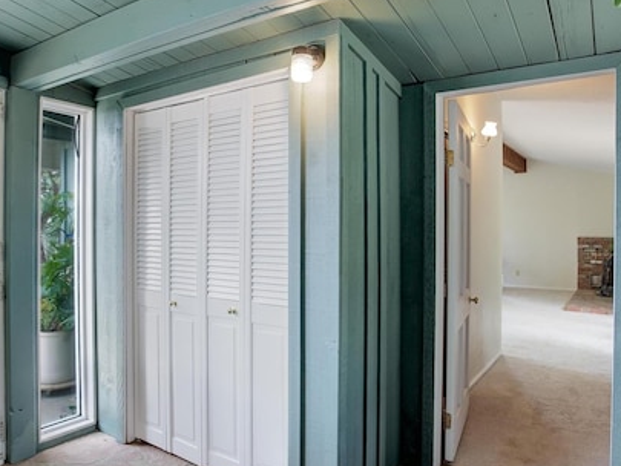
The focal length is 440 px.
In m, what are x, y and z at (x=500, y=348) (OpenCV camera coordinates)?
(2.12, 1.30, 4.91)

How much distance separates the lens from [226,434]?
230 centimetres

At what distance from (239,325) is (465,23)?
5.64 feet

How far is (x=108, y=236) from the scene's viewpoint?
108 inches

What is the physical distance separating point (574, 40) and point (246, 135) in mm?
1533

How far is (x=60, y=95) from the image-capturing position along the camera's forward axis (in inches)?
104

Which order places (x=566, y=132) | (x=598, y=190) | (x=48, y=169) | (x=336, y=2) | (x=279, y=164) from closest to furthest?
(x=336, y=2), (x=279, y=164), (x=48, y=169), (x=566, y=132), (x=598, y=190)

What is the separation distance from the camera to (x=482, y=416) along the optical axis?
3.20 metres

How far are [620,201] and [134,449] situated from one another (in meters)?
2.90

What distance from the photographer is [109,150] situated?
9.00 ft

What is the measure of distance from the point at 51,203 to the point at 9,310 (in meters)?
0.82

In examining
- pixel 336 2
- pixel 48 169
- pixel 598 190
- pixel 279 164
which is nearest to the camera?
pixel 336 2

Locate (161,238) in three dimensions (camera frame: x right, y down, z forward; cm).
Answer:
(-88, 3, 256)

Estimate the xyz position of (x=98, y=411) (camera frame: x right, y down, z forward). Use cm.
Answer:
(-138, 117, 280)

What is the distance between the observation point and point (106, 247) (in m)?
2.74

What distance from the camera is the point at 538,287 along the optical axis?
10.1 m

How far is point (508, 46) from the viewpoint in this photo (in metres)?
2.00

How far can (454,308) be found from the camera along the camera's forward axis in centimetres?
256

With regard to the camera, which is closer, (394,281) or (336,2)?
(336,2)

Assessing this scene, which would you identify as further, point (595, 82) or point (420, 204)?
point (595, 82)

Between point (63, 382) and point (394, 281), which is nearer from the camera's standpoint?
point (394, 281)

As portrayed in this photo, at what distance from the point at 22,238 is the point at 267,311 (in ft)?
4.85

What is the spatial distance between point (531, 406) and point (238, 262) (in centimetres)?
264
